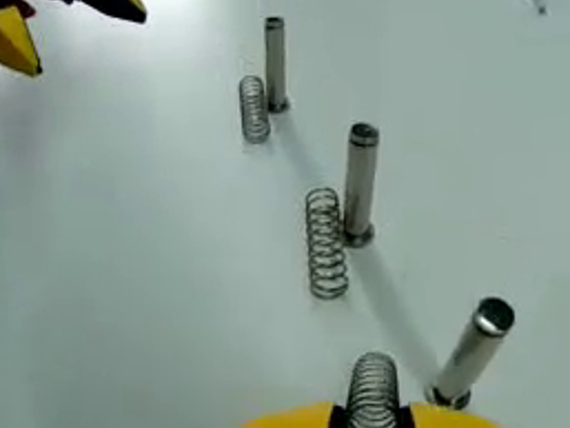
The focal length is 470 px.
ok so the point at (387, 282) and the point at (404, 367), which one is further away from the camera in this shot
My answer is the point at (387, 282).
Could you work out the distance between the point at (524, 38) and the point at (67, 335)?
~412 millimetres
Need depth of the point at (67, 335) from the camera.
Somewhere near 179 millimetres.
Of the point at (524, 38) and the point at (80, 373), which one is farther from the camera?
I'd go with the point at (524, 38).
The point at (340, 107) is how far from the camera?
The camera is 283 millimetres from the point at (340, 107).
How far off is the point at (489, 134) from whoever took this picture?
Approximately 260 millimetres.
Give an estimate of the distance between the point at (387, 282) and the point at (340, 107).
Somewhere around 132 millimetres.
